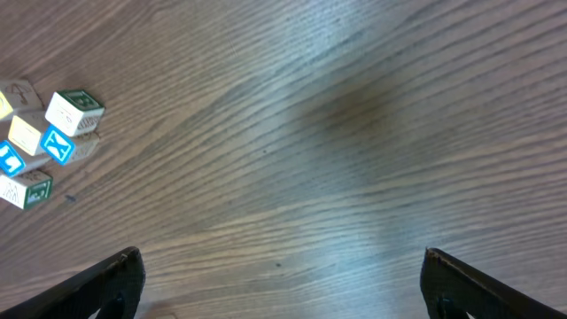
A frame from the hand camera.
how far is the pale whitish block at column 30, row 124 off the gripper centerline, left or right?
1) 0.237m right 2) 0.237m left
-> 2
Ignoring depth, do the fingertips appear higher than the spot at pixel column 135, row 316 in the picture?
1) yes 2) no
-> 1
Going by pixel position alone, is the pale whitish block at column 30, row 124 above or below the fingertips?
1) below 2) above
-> 2
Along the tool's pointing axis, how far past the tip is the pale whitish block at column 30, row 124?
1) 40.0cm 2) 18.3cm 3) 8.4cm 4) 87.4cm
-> 2
